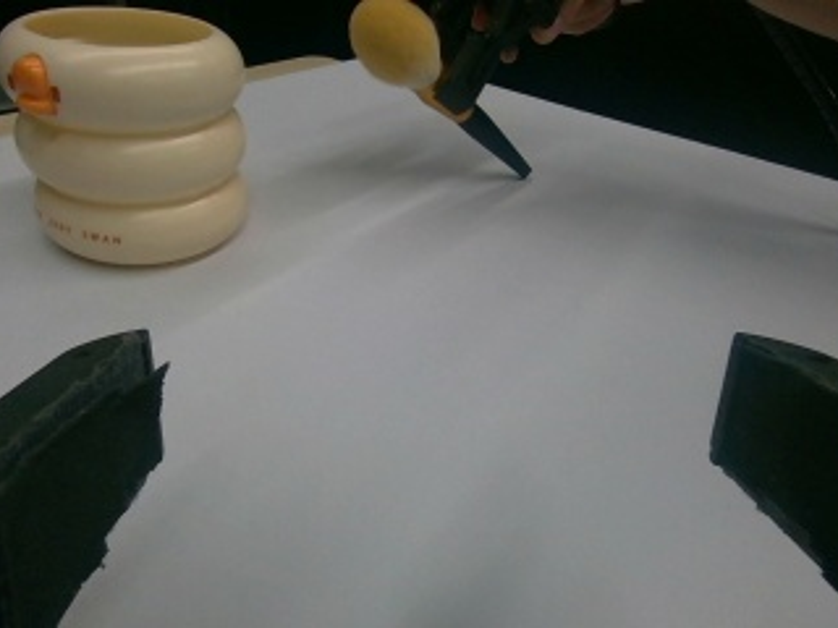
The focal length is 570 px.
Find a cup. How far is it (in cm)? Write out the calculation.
Position in the image: (121, 77)
Edges: (17, 139), (244, 131)
Size in the image = √((244 − 17)² + (139 − 131)²) = 227 px
Actual size ≈ 9.7 cm
Distance = focal length × actual size ÷ size in the image = 570 × 9.7 ÷ 227 = 24.4 cm
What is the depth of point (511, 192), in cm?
40.0
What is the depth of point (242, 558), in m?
0.168
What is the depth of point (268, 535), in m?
0.175
